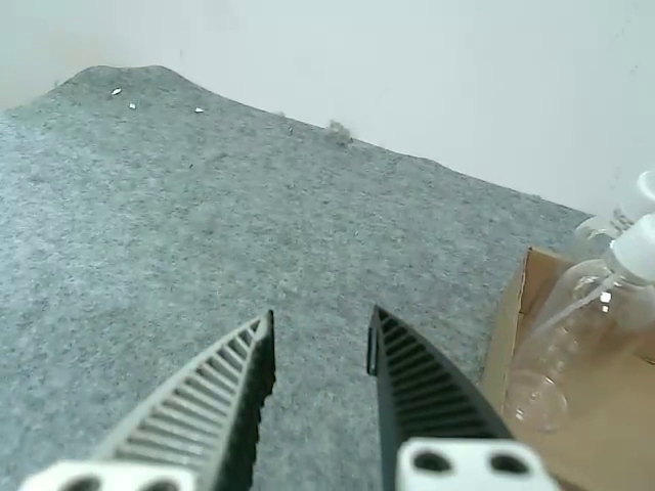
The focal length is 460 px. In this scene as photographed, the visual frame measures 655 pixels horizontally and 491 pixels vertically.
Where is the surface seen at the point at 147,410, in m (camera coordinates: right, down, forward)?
(-0.034, 0.031, 0.090)

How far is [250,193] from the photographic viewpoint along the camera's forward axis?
0.36 metres

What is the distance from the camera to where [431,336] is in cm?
27.6

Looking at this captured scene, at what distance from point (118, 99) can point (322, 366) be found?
35.6cm

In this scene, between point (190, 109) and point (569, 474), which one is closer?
point (569, 474)

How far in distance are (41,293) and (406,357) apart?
25.0 centimetres

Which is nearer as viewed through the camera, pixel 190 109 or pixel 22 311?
pixel 22 311

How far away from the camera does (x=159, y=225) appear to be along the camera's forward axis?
1.074 ft

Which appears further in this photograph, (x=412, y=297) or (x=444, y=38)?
(x=444, y=38)

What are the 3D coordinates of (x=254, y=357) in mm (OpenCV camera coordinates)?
(-17, 25, 111)

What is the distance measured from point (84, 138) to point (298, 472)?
1.102 ft

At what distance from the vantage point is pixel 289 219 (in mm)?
344

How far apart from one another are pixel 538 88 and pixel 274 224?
265 millimetres

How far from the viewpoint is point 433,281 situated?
1.014 ft

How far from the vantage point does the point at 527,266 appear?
0.965 feet

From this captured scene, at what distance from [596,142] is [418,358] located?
0.40 m

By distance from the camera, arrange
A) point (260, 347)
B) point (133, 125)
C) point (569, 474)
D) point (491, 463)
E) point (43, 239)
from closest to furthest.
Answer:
point (491, 463) → point (260, 347) → point (569, 474) → point (43, 239) → point (133, 125)

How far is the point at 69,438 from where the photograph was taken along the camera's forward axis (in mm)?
215

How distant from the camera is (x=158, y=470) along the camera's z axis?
7.3 cm

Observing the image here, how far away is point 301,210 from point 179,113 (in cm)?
18.6

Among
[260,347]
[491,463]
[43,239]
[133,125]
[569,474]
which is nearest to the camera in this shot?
[491,463]

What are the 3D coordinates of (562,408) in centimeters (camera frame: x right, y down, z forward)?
(12.5, 8.2, 24.4)

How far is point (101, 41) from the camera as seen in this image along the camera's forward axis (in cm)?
55.3
